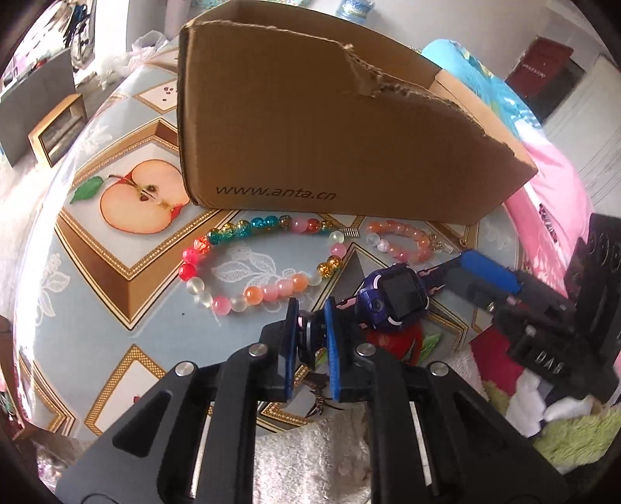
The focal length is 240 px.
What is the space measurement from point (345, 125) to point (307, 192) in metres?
0.055

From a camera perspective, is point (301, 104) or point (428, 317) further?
point (428, 317)

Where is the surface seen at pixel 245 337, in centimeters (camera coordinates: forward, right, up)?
(11.7, -3.5, -4.9)

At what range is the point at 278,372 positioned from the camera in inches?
2.77

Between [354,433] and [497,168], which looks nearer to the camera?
[354,433]

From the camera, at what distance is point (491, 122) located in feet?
0.641

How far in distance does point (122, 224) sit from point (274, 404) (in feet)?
0.466

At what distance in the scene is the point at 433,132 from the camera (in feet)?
0.356

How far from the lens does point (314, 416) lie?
4.31 inches

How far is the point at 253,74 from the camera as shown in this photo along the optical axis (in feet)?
0.234

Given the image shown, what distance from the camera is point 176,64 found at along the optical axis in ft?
0.725

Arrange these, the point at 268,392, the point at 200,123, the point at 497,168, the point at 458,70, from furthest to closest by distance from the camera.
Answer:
the point at 458,70, the point at 497,168, the point at 200,123, the point at 268,392

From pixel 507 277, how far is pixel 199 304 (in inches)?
8.65

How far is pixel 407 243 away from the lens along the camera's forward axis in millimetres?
191

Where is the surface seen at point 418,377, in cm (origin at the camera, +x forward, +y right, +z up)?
(6.7, 3.6, -4.5)

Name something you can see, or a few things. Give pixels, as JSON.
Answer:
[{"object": "fruit-print tablecloth", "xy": [96, 309]}]

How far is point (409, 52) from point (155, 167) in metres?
0.348

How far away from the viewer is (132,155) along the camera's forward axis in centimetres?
14.0
